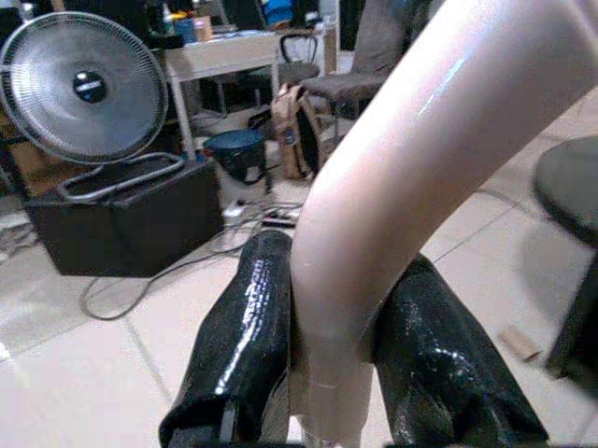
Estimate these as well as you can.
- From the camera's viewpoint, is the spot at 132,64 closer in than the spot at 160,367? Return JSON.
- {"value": false}
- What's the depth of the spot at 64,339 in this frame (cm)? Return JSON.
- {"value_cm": 104.6}
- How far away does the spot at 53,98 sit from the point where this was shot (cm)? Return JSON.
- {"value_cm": 104.4}
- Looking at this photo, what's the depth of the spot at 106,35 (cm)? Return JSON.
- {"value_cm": 109.4}
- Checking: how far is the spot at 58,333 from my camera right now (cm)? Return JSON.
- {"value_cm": 106.3}
